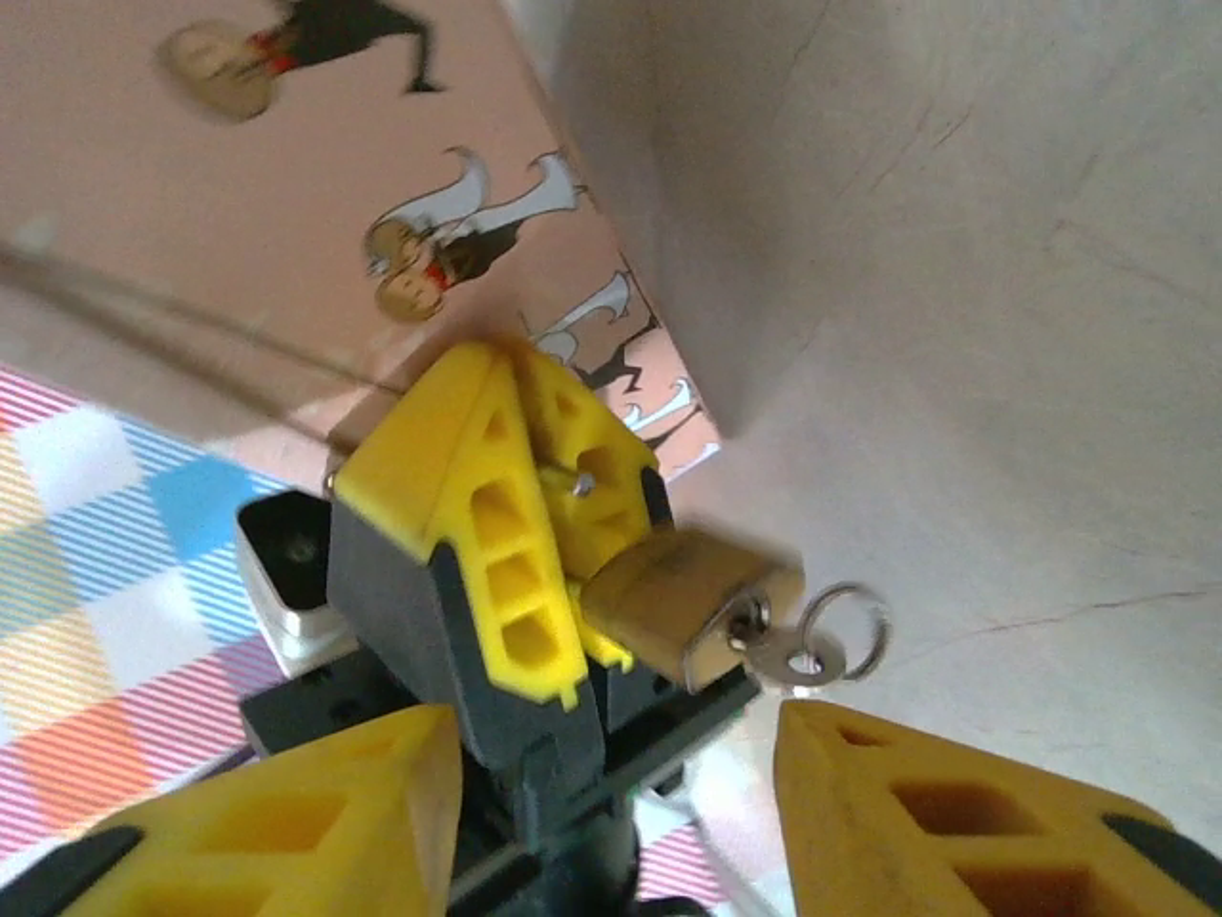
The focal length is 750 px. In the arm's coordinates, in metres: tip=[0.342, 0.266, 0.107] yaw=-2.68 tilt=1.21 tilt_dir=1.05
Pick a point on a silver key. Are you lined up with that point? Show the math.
Silver key: pixel (789, 656)
Spot straight below the gripper: (1171, 467)
Offset right in the picture ≈ -0.003 m
Offset up in the picture ≈ -0.012 m
Picture right, in the arm's axes = (cos(yaw), sin(yaw)) = (cos(-2.68), sin(-2.68)) = (-0.895, -0.445)
Picture up, in the arm's axes = (-sin(yaw), cos(yaw)) = (0.445, -0.895)
Move = offset right * picture right + offset up * picture up = -0.003 * (-0.895, -0.445) + (-0.012) * (0.445, -0.895) = (-0.003, 0.012) m
Goal = tip + move = (0.342, 0.266) + (-0.003, 0.012) = (0.339, 0.278) m
Distance to move = sqrt((-0.003)^2 + 0.012^2) = 0.012 m
Lined up (within 0.02 m)? 0.012 < 0.02, so yes
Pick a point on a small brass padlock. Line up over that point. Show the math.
Small brass padlock: pixel (680, 597)
Spot straight below the gripper: (1171, 467)
Offset right in the picture ≈ -0.019 m
Offset up in the picture ≈ -0.014 m
Picture right, in the arm's axes = (cos(yaw), sin(yaw)) = (cos(-2.68), sin(-2.68)) = (-0.895, -0.445)
Picture up, in the arm's axes = (-sin(yaw), cos(yaw)) = (0.445, -0.895)
Move = offset right * picture right + offset up * picture up = -0.019 * (-0.895, -0.445) + (-0.014) * (0.445, -0.895) = (0.011, 0.021) m
Goal = tip + move = (0.342, 0.266) + (0.011, 0.021) = (0.353, 0.287) m
Distance to move = sqrt(0.011^2 + 0.021^2) = 0.024 m
Lined up before moving (within 0.02 m)? 0.024 >= 0.02, so no
